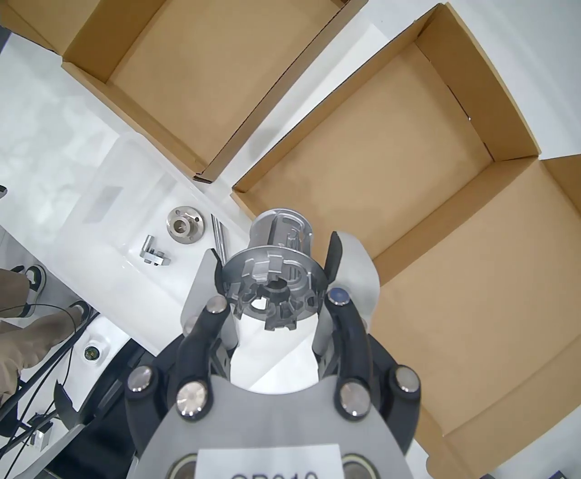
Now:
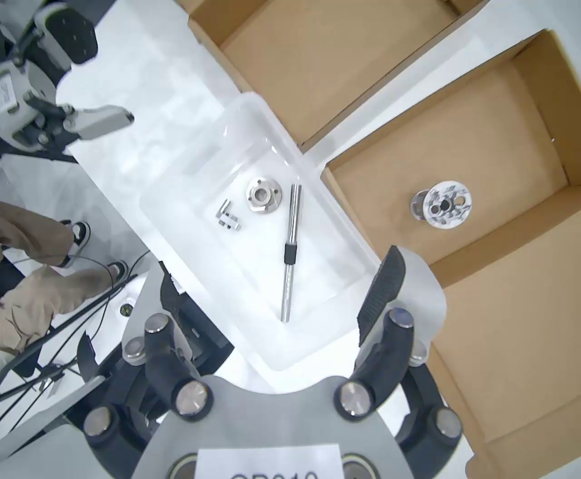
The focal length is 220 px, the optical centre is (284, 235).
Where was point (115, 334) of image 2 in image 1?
[87, 379]
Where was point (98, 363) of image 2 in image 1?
[77, 409]
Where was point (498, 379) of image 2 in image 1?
[443, 373]
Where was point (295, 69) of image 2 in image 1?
[191, 90]
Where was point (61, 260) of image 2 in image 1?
[20, 310]
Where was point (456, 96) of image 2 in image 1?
[361, 91]
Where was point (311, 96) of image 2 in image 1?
[213, 116]
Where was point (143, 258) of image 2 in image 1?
hidden
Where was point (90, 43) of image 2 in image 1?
out of view
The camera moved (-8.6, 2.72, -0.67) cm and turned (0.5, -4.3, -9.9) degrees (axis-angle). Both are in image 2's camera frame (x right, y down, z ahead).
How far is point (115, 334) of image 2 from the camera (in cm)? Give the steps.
In image 1: (87, 379)
Lens distortion: too large to triangulate
Depth by eye ≈ 73.5 cm
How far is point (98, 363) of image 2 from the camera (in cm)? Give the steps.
In image 1: (77, 409)
Lens distortion: too large to triangulate
Depth by eye ≈ 73.8 cm
